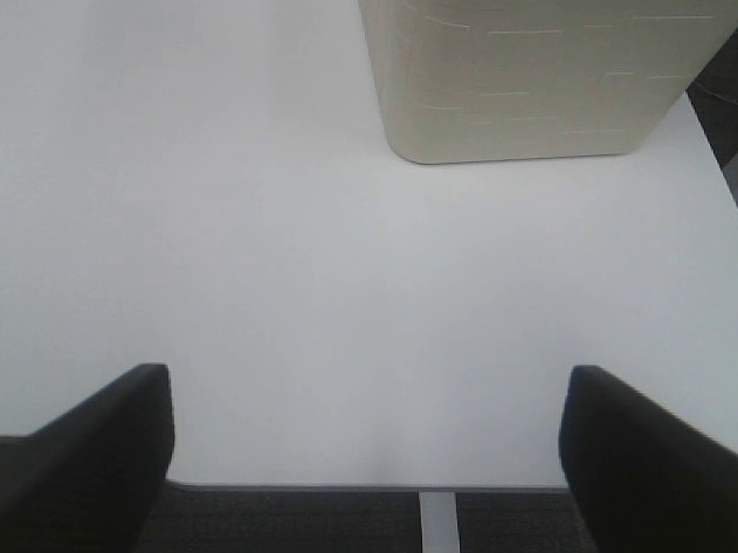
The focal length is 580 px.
Question: How much distance separates the camera from the point at (718, 507)?
Answer: Approx. 74 mm

Question: how much farther is the point at (247, 280) compared to the point at (205, 488)
Answer: Approx. 63 mm

Question: How far from the camera would you say the point at (108, 352) is?
Answer: Approx. 359 mm

Question: Compute the depth of the point at (183, 57) in camera coordinates.
Answer: Approx. 491 mm

Question: Hey, which is nearer the camera, the point at (282, 209) or the point at (270, 486)?
Answer: The point at (270, 486)

